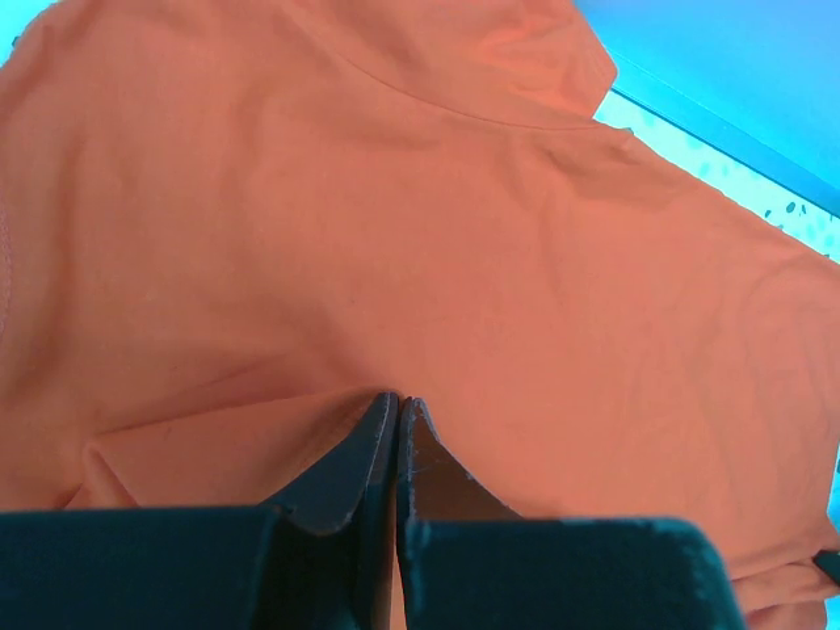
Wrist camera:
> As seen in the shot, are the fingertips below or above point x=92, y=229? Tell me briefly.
The fingertips appear below point x=92, y=229 in the shot.
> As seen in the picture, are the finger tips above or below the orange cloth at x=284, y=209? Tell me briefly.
In the picture, the finger tips are below the orange cloth at x=284, y=209.
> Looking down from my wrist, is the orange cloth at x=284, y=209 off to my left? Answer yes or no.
Yes
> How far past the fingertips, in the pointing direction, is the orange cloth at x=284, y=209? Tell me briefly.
The gripper's remaining advance to be level with the orange cloth at x=284, y=209 is 10 centimetres.
